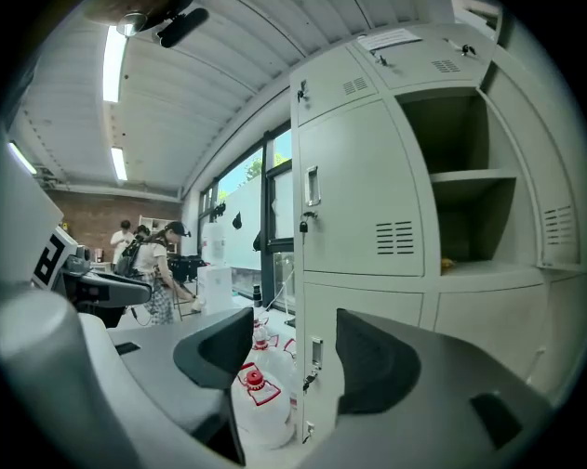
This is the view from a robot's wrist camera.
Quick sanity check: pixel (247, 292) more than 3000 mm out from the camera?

no

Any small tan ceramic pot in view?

no

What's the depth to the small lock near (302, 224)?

The small lock near (302, 224) sits about 319 mm away.

